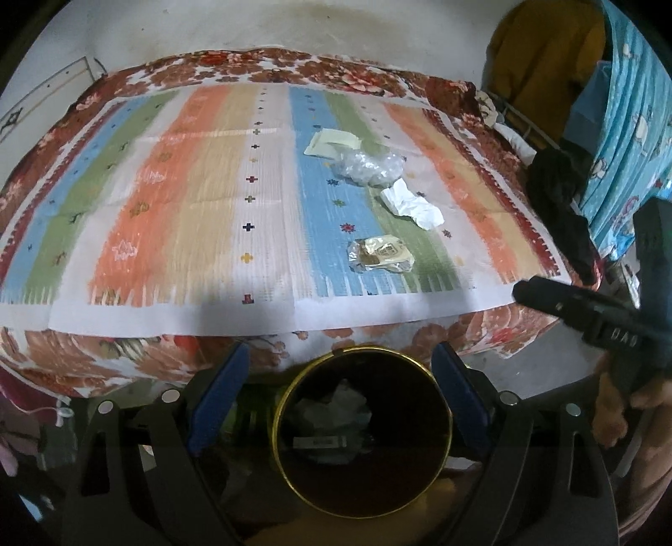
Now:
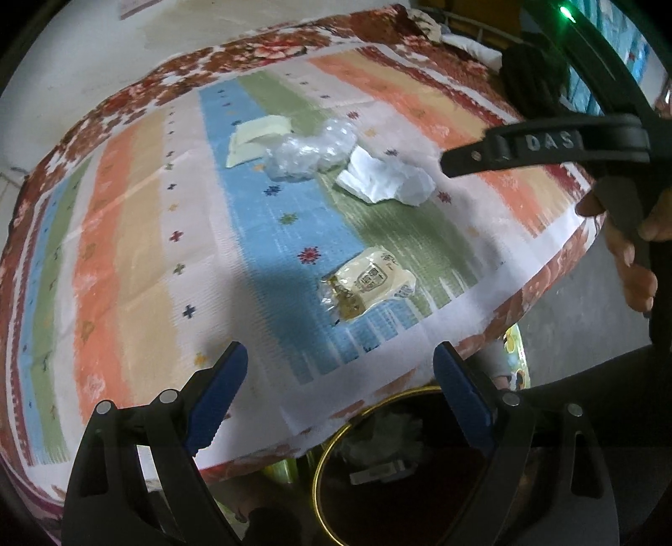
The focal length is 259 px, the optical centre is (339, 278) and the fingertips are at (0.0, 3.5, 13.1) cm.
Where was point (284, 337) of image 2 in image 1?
[317, 264]
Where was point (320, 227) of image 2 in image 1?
[359, 216]
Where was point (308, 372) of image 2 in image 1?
[326, 290]
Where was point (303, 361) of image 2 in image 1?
[325, 283]
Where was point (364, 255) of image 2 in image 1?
[386, 237]
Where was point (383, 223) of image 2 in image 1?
[400, 230]
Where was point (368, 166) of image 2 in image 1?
[403, 194]
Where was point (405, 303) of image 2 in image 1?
[400, 278]
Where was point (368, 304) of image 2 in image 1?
[382, 261]
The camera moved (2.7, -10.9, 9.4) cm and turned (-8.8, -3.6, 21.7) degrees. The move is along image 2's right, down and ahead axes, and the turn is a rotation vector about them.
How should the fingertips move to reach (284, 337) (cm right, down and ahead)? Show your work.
Match in image 1: (317, 264)
Lens distortion: small
Corrected for the turn = (317, 264) rotated by (8.8, 3.6, -21.7) degrees = (322, 231)
Parallax in y = 231 - 337 = -106 px
Pixels from centre = 231 - 278 = -47 px
Depth = (focal length * move down - pixels from centre * move ahead) / parallax = (259 * (-10.9) - (-47) * 9.4) / (-106) = (-2823.1 - (-441.8)) / (-106) = -2381.3 / (-106) = 22.5 cm
Right of the camera ≈ -4.9 cm
Down from the camera ≈ 5.3 cm
Offset = (right, down, depth) - fingertips = (-4.9, 5.3, 22.5) - (0.0, 3.5, 13.1) = (-4.9, 1.8, 9.4) cm
If I closed now, would that point be between the fingertips? no
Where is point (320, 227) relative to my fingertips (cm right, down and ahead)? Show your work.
Match in image 1: (359, 216)
Lens distortion: small
Corrected for the turn = (359, 216) rotated by (8.8, 3.6, -21.7) degrees = (343, 166)
Parallax in y = 166 - 227 = -61 px
Pixels from centre = 166 - 278 = -112 px
Depth = (focal length * move down - pixels from centre * move ahead) / parallax = (259 * (-10.9) - (-112) * 9.4) / (-61) = (-2823.1 - (-1052.8)) / (-61) = -1770.3 / (-61) = 29.0 cm
Right of the camera = (x - centre x) * depth / focal length = (320 - 339) * 29.0 / 259 = -2.1 cm
Down from the camera = (y - centre y) * depth / focal length = (227 - 278) * 29.0 / 259 = -5.7 cm
Offset = (right, down, depth) - fingertips = (-2.1, -5.7, 29.0) - (0.0, 3.5, 13.1) = (-2.1, -9.2, 15.9) cm
If I closed now, would that point be between the fingertips? no
